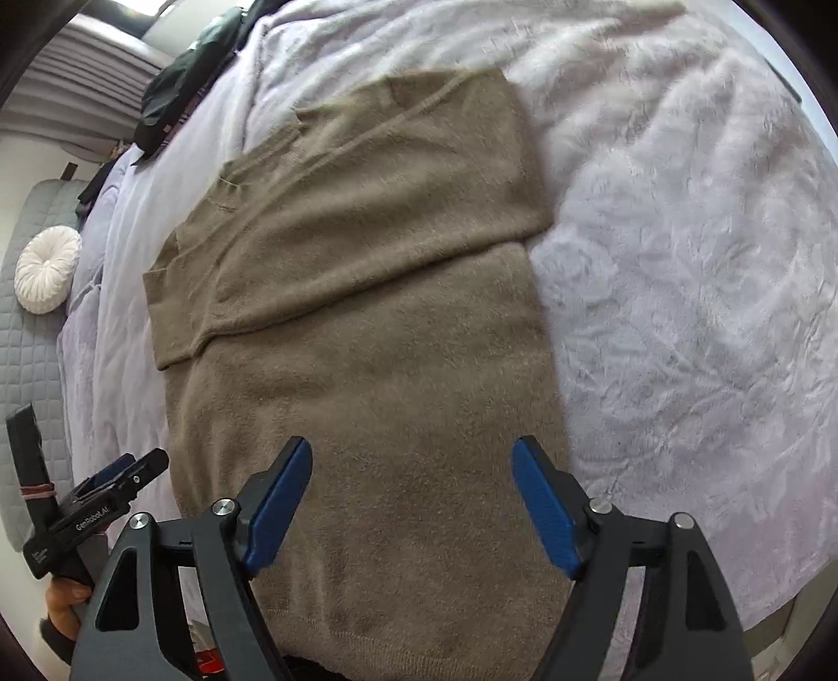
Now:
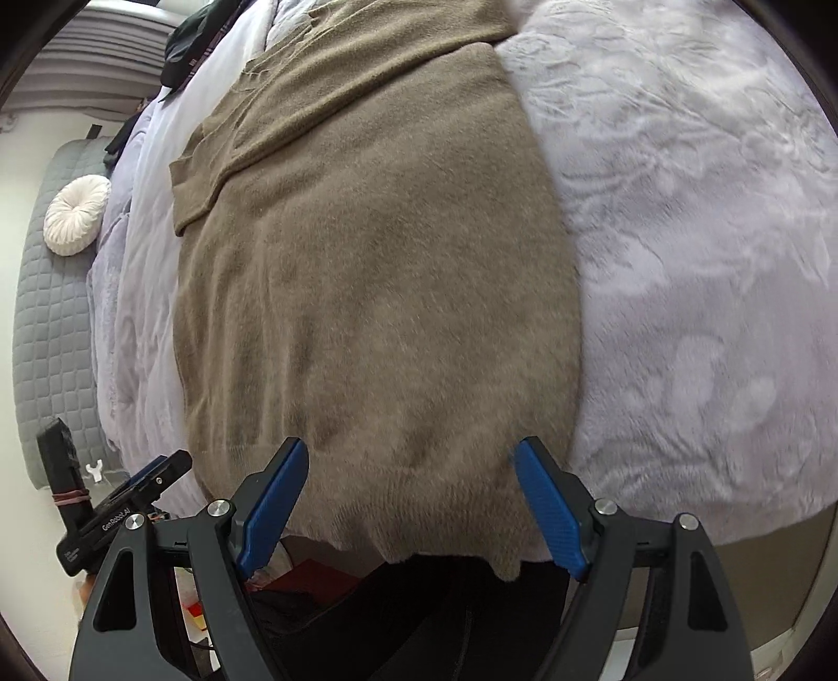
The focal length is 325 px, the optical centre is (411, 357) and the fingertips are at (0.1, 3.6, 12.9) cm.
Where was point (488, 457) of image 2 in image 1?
[499, 656]
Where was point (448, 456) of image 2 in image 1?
[469, 652]
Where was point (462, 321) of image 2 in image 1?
[480, 572]
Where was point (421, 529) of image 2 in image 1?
out of view
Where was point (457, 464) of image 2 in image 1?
[476, 658]
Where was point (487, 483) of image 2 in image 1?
[498, 669]
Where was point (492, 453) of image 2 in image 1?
[501, 655]
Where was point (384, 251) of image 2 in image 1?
[410, 505]
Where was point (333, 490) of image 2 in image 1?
[378, 663]
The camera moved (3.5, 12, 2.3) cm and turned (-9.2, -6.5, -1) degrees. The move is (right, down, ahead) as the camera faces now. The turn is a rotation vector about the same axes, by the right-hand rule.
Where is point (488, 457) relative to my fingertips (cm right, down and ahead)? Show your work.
Match in image 1: (499, 656)
Lens distortion: too large to triangulate
Estimated depth: about 13.4 cm
Right of the camera: about 3.4 cm
Down from the camera: about 4.4 cm
From the fingertips = (right, down, depth) - fingertips = (3.4, 4.4, 13.4) - (0.1, 3.6, 12.9) = (3.3, 0.8, 0.5) cm
Between the fingers? maybe
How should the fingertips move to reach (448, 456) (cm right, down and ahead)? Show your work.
Match in image 1: (469, 652)
Lens distortion: too large to triangulate
Estimated depth: about 14.4 cm
Right of the camera: about 1.7 cm
Down from the camera: about 4.6 cm
From the fingertips = (right, down, depth) - fingertips = (1.7, 4.6, 14.4) - (0.1, 3.6, 12.9) = (1.6, 1.0, 1.5) cm
Between the fingers? maybe
